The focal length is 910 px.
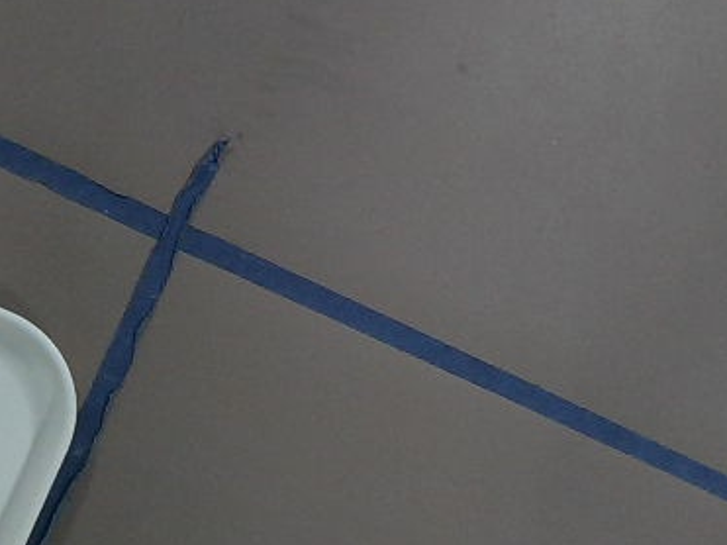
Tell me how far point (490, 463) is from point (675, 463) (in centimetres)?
8.7

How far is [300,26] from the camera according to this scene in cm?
35.2

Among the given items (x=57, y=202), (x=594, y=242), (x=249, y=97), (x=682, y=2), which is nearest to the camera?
(x=57, y=202)

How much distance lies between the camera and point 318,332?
0.340 metres

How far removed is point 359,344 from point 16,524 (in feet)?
0.449

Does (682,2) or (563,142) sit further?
(682,2)

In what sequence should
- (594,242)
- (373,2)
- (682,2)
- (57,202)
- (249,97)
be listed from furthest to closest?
(682,2) → (594,242) → (373,2) → (249,97) → (57,202)

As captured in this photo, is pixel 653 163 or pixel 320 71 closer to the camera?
pixel 320 71

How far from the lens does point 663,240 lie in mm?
399

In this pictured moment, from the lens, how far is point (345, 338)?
1.128 ft

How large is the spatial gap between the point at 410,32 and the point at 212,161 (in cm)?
9.8

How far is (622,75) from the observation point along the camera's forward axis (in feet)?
1.317

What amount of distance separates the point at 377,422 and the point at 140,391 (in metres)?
0.090

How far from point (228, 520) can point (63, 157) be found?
0.141 m

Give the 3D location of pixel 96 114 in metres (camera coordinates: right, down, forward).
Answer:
(-0.094, -0.056, 0.321)

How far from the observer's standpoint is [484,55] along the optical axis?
0.379 meters

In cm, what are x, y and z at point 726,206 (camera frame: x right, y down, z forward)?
(15.9, -2.9, 41.3)

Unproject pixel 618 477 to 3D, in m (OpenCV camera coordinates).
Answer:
(0.105, 0.085, 0.378)

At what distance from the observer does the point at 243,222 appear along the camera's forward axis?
13.19 inches

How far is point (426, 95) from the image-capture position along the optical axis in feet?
1.205

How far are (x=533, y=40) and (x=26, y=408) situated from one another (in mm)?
248

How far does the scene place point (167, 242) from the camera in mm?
324

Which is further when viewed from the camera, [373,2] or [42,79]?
[373,2]
